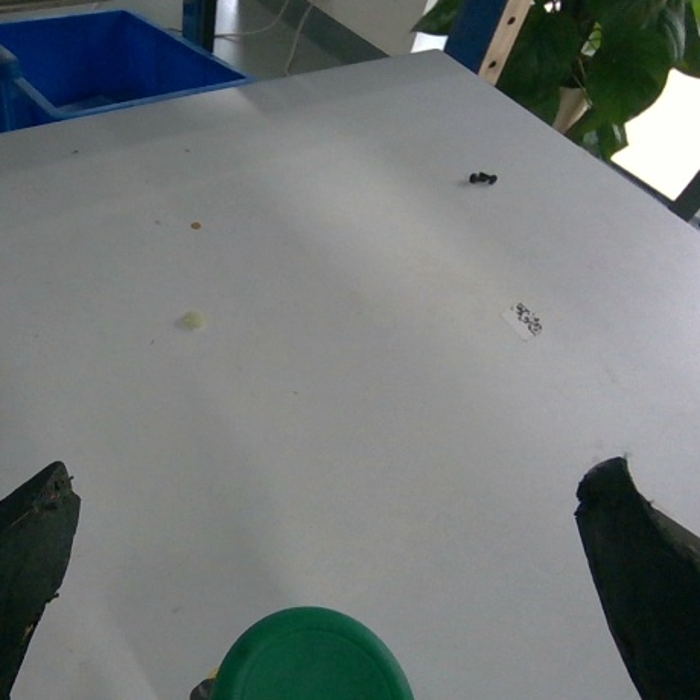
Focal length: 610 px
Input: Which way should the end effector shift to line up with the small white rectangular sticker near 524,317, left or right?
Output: right
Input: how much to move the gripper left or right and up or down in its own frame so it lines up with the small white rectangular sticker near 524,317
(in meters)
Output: 0.140 m to the right and 0.098 m down
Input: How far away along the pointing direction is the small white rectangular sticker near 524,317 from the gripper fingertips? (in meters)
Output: 0.253 m
